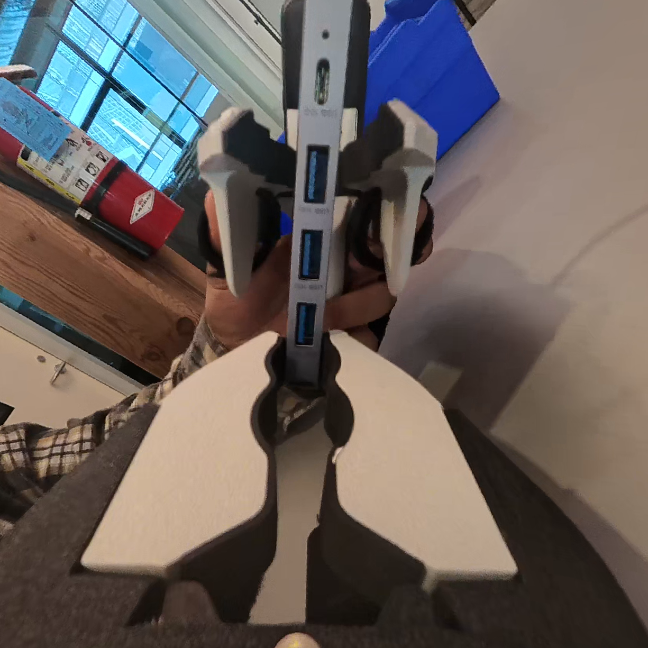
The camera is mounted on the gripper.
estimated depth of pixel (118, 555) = 6 centimeters
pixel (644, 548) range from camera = 13 centimeters
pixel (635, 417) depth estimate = 15 centimeters
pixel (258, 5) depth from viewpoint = 438 centimeters
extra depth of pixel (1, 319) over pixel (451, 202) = 169 centimeters
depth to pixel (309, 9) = 10 centimeters
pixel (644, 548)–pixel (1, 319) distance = 256 centimeters
